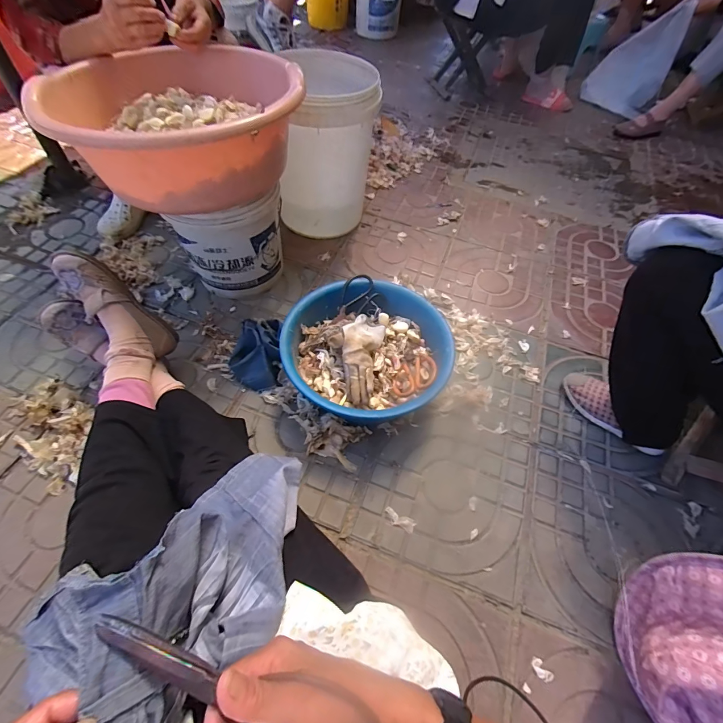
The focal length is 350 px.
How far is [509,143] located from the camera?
1.468 m

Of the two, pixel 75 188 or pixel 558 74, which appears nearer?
pixel 75 188

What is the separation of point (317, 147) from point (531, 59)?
170.8 centimetres

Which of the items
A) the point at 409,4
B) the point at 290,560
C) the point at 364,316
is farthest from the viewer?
the point at 409,4

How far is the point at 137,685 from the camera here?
0.244 m

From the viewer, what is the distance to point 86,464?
0.504 meters

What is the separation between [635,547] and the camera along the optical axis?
2.047 feet

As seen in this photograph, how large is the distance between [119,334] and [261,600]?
54.2cm

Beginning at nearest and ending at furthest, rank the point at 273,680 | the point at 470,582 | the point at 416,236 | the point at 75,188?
the point at 273,680, the point at 470,582, the point at 416,236, the point at 75,188

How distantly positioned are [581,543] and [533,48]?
2.207 meters

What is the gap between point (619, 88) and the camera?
5.273 feet

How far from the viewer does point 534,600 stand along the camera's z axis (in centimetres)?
57.3

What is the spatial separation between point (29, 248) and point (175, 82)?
70.3cm

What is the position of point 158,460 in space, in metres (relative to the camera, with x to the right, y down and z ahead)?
(-0.308, 0.150, 0.529)

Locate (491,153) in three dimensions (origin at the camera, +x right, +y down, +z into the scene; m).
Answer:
(0.529, -0.846, 1.416)

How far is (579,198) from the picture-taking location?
4.157 feet

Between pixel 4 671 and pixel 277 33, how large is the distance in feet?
6.126

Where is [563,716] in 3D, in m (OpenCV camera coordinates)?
(0.287, 0.504, 0.493)

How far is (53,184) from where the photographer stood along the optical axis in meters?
1.183

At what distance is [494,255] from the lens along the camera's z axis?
1056 millimetres

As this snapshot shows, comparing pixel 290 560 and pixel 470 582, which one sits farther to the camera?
pixel 470 582

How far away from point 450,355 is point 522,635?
1.554ft

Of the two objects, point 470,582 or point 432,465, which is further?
point 432,465
